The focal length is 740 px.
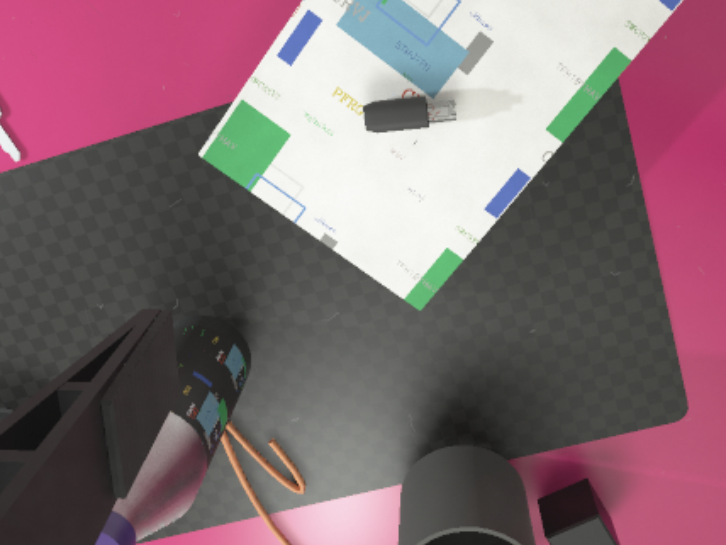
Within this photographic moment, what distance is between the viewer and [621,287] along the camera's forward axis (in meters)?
0.46

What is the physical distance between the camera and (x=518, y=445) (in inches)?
19.93

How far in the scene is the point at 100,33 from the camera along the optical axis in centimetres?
42.2

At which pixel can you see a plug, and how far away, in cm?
[407,112], 38.4 cm

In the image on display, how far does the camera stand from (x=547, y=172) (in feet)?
1.42

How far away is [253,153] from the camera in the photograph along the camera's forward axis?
1.362ft

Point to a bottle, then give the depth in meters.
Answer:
[180, 442], 0.380 meters

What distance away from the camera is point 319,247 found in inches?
18.18

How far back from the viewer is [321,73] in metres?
0.40

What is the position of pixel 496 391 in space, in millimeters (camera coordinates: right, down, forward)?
(88, 77, 491)

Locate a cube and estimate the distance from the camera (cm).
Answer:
(579, 528), 48.2 cm

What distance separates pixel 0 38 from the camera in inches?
16.85

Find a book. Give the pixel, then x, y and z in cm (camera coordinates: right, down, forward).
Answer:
(443, 19), at (4.2, -13.3, 37.8)
